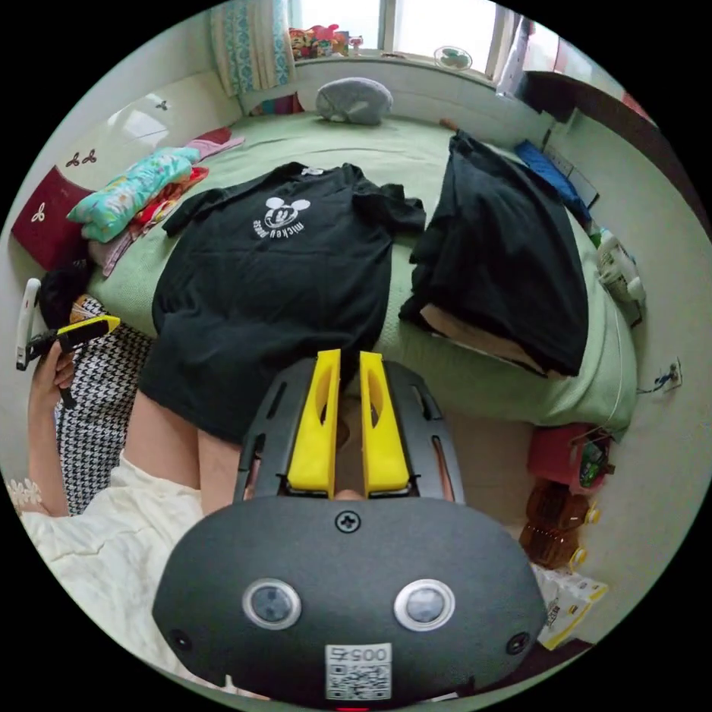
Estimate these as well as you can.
### I'd like the distance from the camera to the surface at (x=511, y=514). In centimetres, please. Return JSON.
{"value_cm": 68.9}

### Compute the depth of the surface at (x=527, y=407) in camera coordinates. In centimetres, please. Return JSON.
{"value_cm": 37.2}

### From where this photo was taken, how far away is the surface at (x=350, y=286) in centimetres? Return JSON.
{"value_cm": 38.5}

### distance camera the surface at (x=467, y=244)
In centimetres, please. Return JSON.
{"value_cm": 20.9}

### How much further away from here is the surface at (x=257, y=194) than the surface at (x=442, y=398) in centimetres? Return JSON.
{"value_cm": 10.4}

### Quick one: depth of the surface at (x=300, y=275) in centimetres? Return JSON.
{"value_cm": 39.7}

### What distance is there between the surface at (x=442, y=398) and the surface at (x=350, y=286) in centimetres? Return JSON.
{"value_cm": 27.7}

### Give an estimate of the distance between the surface at (x=511, y=514) and the surface at (x=257, y=194). In centimetres, please. Return JSON.
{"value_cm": 166.4}

